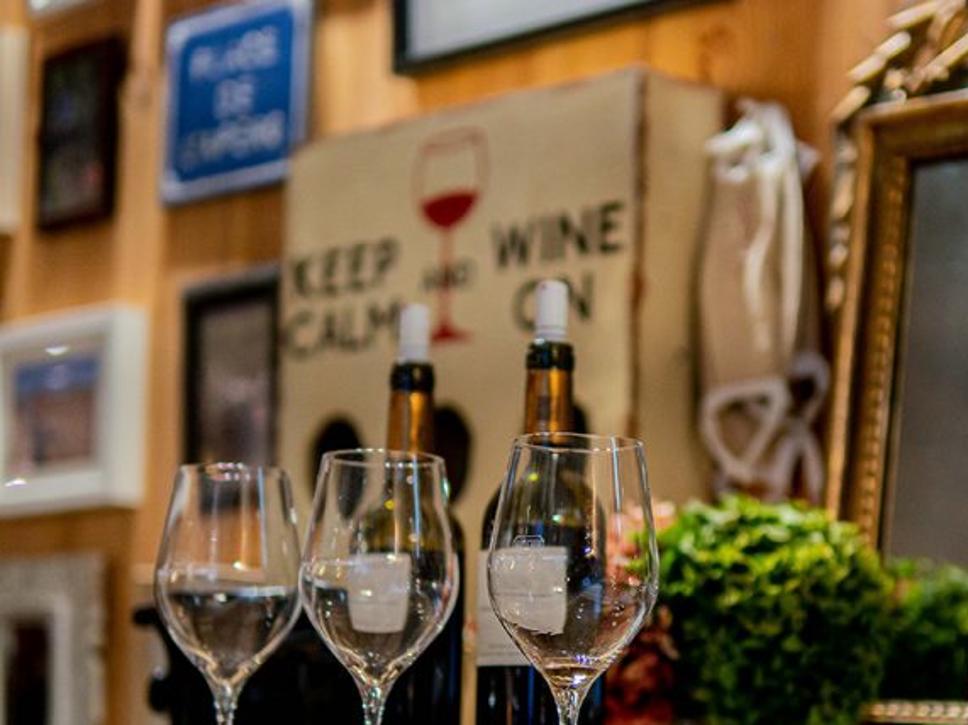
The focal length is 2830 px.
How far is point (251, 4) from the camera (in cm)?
305.0
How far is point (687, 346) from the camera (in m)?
2.381
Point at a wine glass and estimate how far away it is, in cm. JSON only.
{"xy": [570, 586], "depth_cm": 142.8}
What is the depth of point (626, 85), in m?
2.355
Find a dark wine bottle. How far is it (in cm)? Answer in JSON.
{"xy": [514, 678], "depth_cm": 162.7}
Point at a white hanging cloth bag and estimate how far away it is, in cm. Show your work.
Position in the image: (760, 310)
Endpoints: (753, 104), (767, 497)
Span in the image = sqrt((767 - 753)**2 + (497 - 104)**2) = 393 px
Actual span ~ 32.4 cm
Distance = focal length * actual span / span in the image = 2830 * 32.4 / 393 = 233.3 cm
